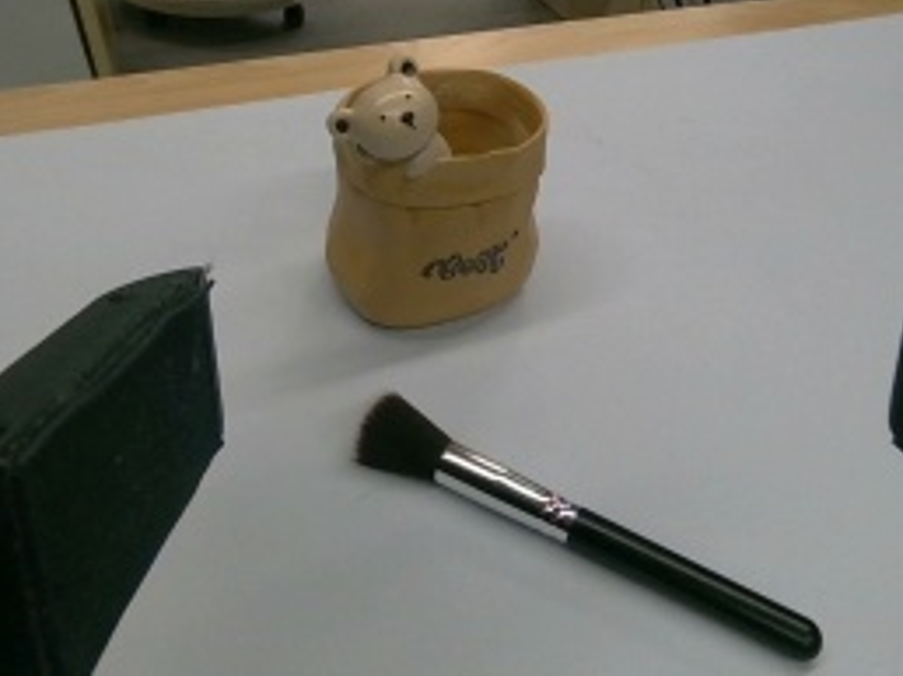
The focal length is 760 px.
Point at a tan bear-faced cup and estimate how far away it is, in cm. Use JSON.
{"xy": [411, 194], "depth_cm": 25.5}
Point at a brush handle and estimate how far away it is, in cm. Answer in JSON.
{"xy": [603, 541], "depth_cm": 22.2}
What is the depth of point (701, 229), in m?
0.358
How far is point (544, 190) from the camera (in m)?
0.376
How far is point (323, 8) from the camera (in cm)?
201.7
